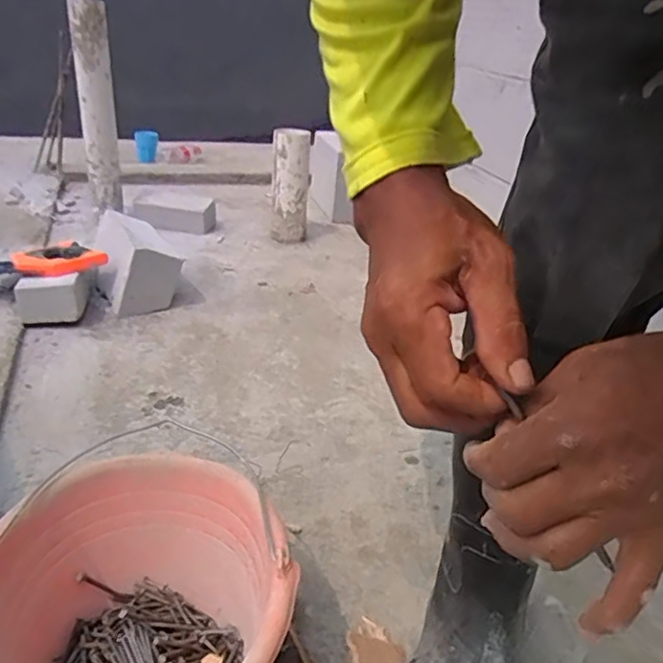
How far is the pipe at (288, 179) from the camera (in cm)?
151.3
